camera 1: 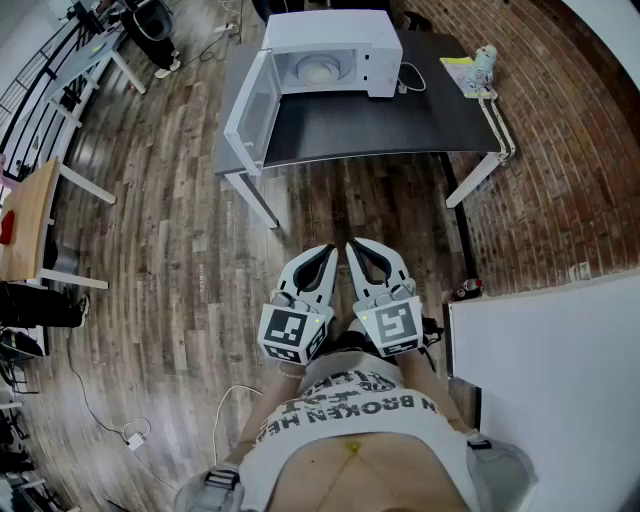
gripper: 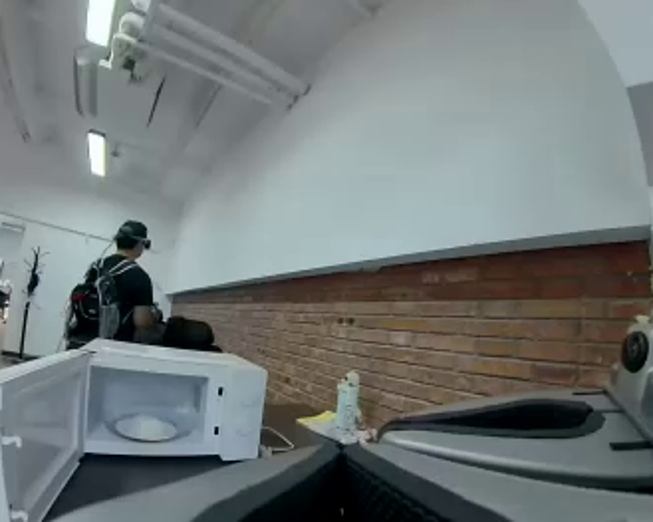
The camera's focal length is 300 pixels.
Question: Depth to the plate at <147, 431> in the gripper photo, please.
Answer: 0.61 m.

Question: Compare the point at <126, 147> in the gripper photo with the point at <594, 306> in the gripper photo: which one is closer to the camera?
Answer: The point at <594, 306> in the gripper photo.

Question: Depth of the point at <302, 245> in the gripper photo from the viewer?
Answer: 1.56 m.

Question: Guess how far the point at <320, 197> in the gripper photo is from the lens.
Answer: 1.54 m.

